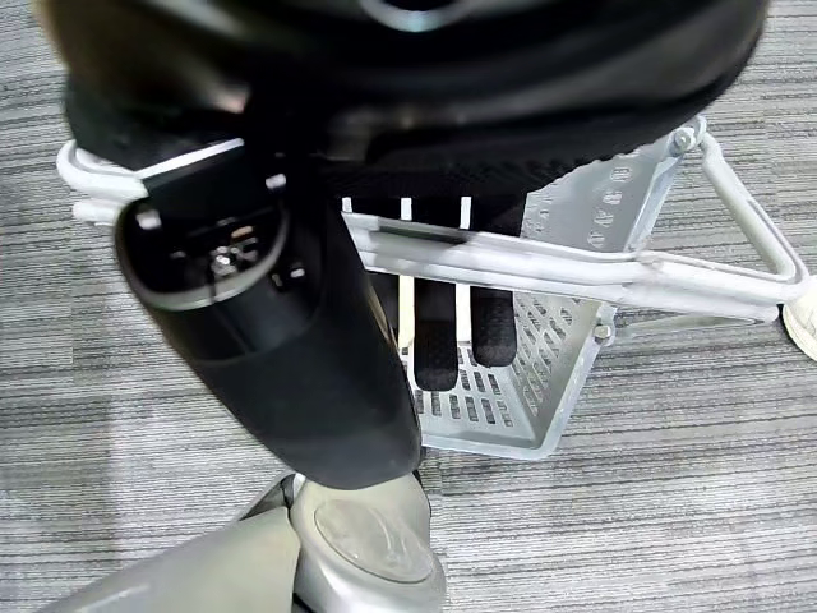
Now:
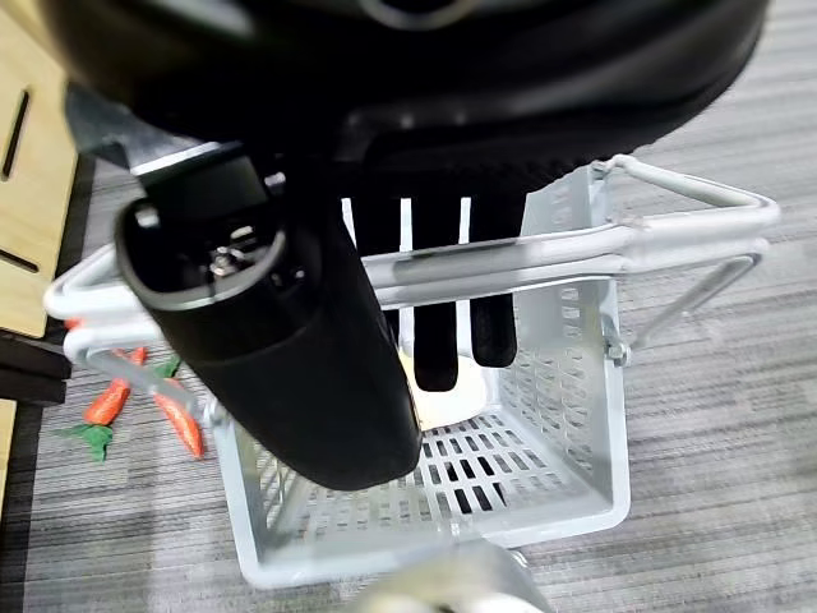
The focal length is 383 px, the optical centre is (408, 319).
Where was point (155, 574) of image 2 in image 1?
[116, 461]
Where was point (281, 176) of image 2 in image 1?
on the gripper
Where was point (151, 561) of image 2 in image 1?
[109, 448]
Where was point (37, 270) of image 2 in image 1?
out of view
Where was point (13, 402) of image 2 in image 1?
out of view
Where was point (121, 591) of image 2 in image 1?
[78, 478]
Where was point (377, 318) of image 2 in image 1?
on the gripper
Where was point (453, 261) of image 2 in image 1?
moved
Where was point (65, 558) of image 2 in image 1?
[9, 442]
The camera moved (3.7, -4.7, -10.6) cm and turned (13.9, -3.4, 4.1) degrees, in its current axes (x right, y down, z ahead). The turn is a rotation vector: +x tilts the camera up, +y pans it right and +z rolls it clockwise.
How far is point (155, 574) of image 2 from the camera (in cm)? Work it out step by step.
Same point in image 1: (116, 461)
Lens distortion: small
Without the rotation = (116, 461) rotated by (-13.9, 3.4, -4.1) degrees = (129, 593)
Parallax in x = 129 - 155 = -26 px
Pixels from centre = 129 - 408 = -279 px
Depth = (focal length * move right - pixels from centre * move ahead) / parallax = (383 * 3.7 - (-279) * (-10.6)) / (-26) = (1417.1 - 2957.4) / (-26) = -1540.3 / (-26) = 59.2 cm
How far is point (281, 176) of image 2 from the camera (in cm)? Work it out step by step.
Same point in image 1: it moves with the camera, so can't triangulate
Estimated depth ≈ 5.4 cm
